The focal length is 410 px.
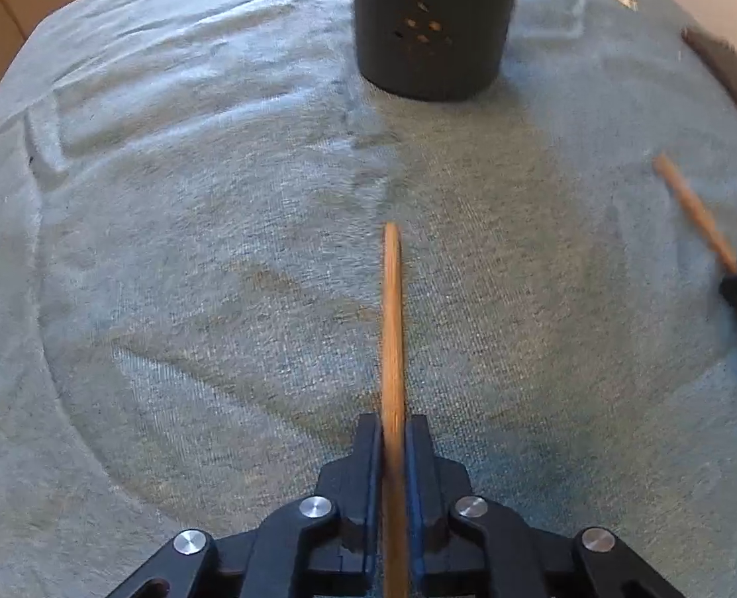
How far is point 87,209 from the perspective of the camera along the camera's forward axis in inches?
6.25

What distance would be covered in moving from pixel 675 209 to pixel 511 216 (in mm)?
96

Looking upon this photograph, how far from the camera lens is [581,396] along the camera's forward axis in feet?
0.417

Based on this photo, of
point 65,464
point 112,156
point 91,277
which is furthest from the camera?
point 112,156

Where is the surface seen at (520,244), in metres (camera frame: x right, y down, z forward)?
(0.058, -0.022, 0.148)

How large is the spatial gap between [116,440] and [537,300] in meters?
0.164

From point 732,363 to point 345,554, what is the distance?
18.3 cm

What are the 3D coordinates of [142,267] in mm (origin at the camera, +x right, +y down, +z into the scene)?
(-92, -14, 147)

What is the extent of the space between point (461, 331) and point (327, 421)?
0.054 m

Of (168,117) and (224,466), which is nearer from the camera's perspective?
(224,466)

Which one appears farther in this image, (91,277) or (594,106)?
(594,106)

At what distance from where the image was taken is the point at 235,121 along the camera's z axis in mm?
173

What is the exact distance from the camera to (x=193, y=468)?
0.394 feet

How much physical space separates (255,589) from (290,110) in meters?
0.183

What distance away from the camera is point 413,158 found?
16.3 cm

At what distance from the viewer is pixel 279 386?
0.130 m

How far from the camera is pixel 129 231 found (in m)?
0.153

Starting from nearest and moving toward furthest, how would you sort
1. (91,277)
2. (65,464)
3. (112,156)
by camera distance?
(65,464) → (91,277) → (112,156)

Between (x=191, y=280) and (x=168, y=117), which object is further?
(x=168, y=117)

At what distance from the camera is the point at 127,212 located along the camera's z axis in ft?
0.514

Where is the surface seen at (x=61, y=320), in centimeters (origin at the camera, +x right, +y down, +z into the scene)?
(-13.3, 0.7, 13.9)

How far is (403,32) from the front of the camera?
0.465 feet

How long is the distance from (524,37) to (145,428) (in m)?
0.281
